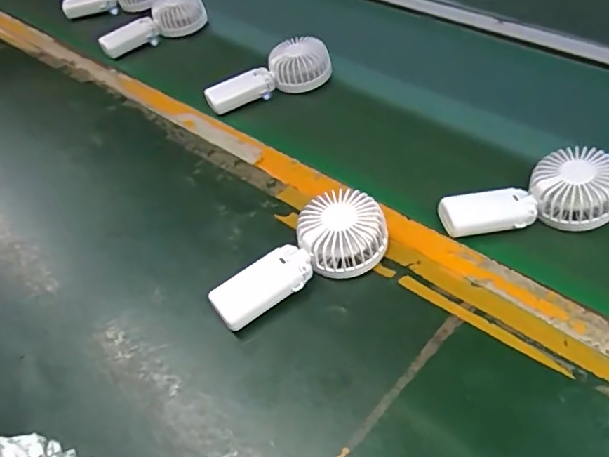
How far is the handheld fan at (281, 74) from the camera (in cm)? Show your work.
Edge pixels: (203, 93), (331, 59)
Physical size ~ 19.0 cm
Size in pixels = sqrt((331 - 203)**2 + (93 - 59)**2) = 132 px
Focal length ~ 500 px
Depth = focal length * physical size / size in pixels = 500 * 19.0 / 132 = 72.0 cm
